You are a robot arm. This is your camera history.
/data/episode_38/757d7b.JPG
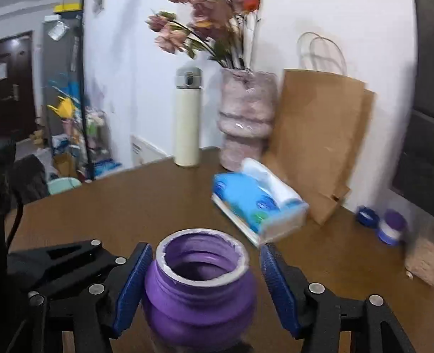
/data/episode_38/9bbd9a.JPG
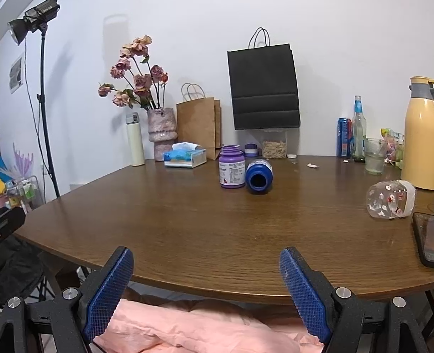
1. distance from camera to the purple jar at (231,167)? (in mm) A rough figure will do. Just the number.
509
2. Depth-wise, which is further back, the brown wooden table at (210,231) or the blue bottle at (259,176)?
blue bottle
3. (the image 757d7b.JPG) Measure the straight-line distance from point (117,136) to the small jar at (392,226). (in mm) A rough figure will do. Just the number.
1585
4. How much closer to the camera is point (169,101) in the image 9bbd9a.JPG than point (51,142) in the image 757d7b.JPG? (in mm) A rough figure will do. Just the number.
1011
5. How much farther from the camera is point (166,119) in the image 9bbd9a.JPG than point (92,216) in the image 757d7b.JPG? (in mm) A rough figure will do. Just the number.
589
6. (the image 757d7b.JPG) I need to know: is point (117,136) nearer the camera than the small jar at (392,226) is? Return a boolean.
False
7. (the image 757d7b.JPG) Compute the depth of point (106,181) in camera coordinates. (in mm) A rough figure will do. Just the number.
437
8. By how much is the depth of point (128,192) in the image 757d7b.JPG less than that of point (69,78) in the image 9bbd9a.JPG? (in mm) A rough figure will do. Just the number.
704
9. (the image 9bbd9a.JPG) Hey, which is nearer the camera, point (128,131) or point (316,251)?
point (316,251)
